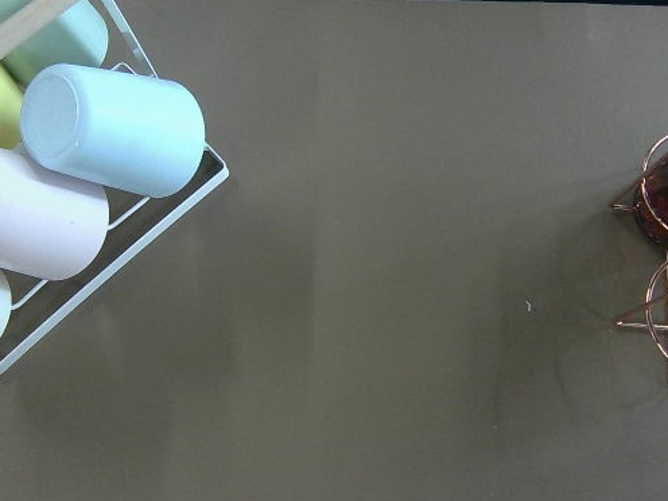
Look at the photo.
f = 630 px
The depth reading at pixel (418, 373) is 44.2 cm.
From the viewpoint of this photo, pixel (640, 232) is 46.8 cm away.
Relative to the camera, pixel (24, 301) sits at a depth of 45.7 cm.
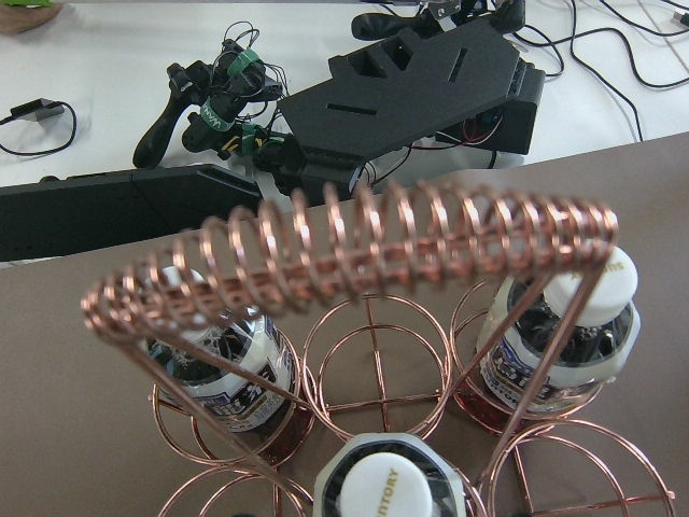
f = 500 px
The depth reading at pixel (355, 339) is 41.4 cm.
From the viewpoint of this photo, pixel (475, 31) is 53.7 cm away.
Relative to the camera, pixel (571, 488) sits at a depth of 34.6 cm.
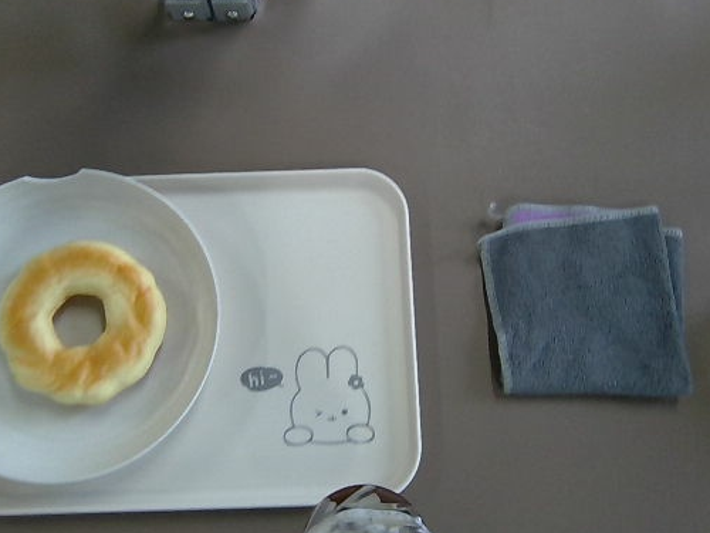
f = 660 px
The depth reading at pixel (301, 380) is 44.1 cm.
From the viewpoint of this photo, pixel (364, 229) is 46.3 cm away.
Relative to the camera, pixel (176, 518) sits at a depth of 42.2 cm.
